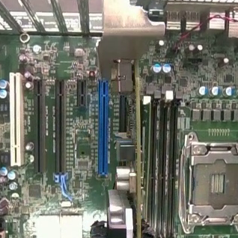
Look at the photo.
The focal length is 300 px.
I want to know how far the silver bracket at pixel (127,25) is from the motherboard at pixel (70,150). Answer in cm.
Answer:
18.2 cm
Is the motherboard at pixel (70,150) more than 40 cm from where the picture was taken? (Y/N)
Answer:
N
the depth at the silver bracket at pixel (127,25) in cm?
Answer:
12.5 cm
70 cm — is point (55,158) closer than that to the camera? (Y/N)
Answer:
Y
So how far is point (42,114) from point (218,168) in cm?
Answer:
18.3 cm
